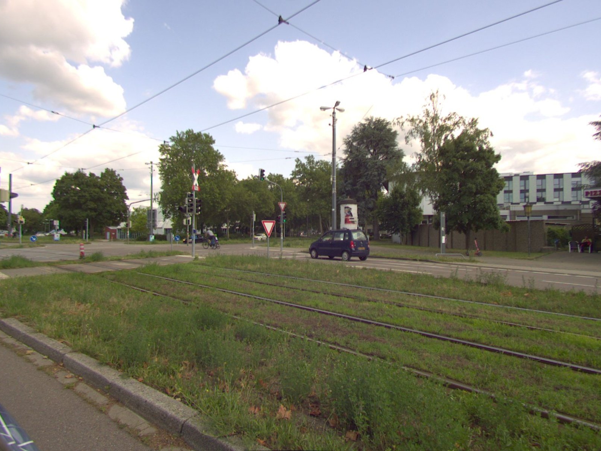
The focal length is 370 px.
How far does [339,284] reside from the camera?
10.7 m

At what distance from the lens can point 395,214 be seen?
132 ft

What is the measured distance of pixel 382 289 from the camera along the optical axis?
386 inches

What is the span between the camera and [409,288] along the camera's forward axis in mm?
9575

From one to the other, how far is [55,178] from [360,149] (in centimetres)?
5310

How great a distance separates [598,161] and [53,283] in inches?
2334

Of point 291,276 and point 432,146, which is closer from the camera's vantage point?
point 291,276

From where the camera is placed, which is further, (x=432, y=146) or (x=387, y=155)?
(x=387, y=155)

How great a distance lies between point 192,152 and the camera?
62116mm

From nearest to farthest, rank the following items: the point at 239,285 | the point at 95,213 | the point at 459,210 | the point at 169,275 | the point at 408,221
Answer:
the point at 239,285
the point at 169,275
the point at 459,210
the point at 408,221
the point at 95,213

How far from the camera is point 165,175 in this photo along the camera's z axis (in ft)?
196

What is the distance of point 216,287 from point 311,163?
47.0 m

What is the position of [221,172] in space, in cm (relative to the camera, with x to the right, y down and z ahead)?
(-1304, -850, 6160)

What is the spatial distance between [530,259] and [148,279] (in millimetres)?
21172

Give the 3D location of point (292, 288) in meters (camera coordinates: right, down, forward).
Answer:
(-0.21, 1.67, 10.30)

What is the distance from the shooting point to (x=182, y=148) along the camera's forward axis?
59.9 m

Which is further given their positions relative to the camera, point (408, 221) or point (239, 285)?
point (408, 221)

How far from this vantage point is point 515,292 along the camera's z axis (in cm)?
865

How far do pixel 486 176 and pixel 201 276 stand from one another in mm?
20738

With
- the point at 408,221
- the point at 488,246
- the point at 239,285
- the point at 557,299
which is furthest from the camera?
the point at 408,221

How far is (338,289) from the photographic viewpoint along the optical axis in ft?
32.4

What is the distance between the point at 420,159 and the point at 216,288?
2730 centimetres

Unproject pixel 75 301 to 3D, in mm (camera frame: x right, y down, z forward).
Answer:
(-4194, 1373, 6898)
